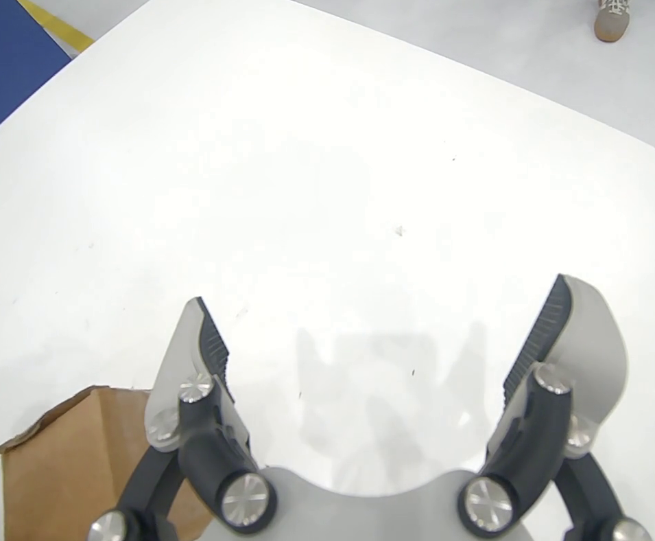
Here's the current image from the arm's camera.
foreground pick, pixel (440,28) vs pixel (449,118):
pixel (449,118)
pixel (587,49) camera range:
1099 millimetres
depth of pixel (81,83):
429 millimetres
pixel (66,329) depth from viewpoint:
284 millimetres
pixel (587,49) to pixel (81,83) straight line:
1565 millimetres
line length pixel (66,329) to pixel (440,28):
1625 millimetres
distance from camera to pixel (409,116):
295 millimetres
